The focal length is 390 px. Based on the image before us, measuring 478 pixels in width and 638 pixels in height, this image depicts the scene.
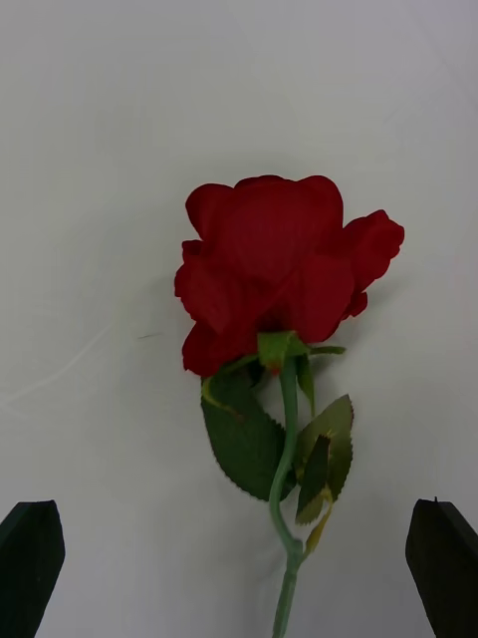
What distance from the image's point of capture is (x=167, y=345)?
185 millimetres

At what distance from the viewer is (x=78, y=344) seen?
181 mm

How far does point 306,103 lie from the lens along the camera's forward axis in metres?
0.203

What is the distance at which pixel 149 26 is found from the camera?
0.197 meters

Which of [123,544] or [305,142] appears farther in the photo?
[305,142]

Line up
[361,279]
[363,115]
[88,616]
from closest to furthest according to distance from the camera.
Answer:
1. [361,279]
2. [88,616]
3. [363,115]

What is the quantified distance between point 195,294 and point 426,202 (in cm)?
14.4

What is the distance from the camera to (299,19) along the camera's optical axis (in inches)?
8.15

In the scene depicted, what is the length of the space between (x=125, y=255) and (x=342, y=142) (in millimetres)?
126

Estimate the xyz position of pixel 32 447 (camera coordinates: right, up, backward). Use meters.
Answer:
(-0.092, -0.058, -0.175)

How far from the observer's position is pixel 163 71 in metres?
0.196

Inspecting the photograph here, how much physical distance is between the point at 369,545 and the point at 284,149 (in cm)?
20.2

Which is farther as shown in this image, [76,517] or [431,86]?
[431,86]

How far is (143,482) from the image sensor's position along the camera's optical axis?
0.179 meters

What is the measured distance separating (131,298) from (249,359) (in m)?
0.072

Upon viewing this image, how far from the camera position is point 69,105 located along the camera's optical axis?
0.189 meters

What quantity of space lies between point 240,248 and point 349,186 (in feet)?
0.341

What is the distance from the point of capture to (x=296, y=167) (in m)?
0.200

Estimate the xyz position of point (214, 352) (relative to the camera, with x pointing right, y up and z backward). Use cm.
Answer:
(-0.8, -1.3, -14.8)

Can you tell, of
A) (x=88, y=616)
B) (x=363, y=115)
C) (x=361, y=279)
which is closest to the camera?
(x=361, y=279)

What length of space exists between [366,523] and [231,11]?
27.0 cm

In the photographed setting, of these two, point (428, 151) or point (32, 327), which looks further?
point (428, 151)

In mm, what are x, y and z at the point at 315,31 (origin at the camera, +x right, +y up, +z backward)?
(42, 155, -207)
